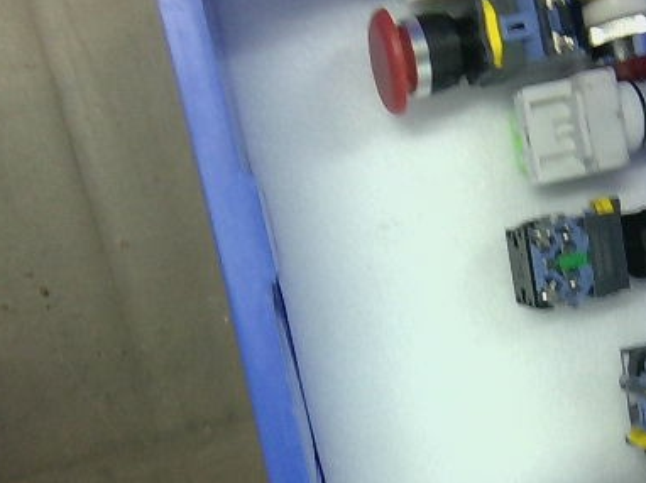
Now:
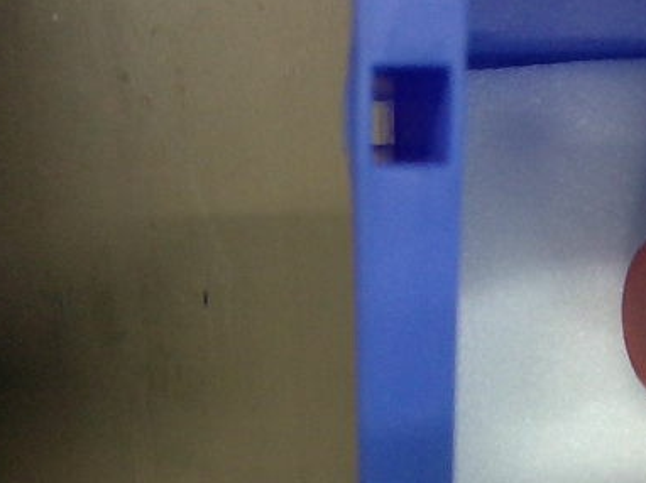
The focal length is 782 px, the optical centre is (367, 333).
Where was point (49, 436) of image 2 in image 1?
out of view
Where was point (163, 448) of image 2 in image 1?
out of view
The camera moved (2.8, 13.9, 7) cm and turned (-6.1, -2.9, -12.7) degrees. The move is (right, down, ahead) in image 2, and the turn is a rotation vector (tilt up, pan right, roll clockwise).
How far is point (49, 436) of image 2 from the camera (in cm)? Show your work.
In image 1: out of view, so can't triangulate
Estimated depth ≈ 33.9 cm
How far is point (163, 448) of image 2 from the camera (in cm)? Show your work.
In image 1: out of view, so can't triangulate
Estimated depth ≈ 34.2 cm
